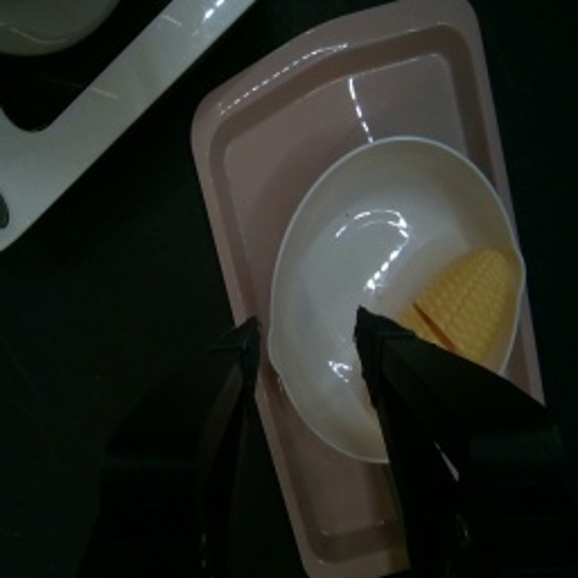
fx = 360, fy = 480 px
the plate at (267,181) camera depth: 0.196 m
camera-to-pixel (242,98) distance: 0.184 m
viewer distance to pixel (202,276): 0.203 m
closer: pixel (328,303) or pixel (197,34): pixel (197,34)
